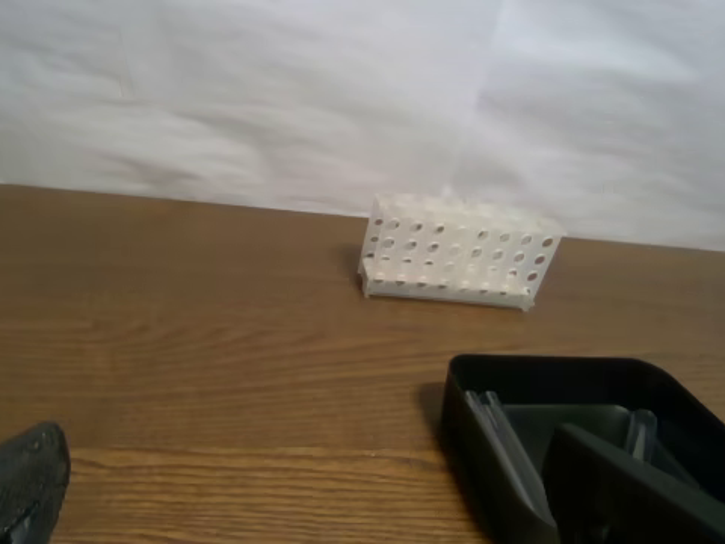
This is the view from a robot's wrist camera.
the white plastic test-tube rack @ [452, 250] approach depth from the gripper tips = 38.4 centimetres
L/R offset from the jaws to the white plastic test-tube rack = 12.5 centimetres to the right
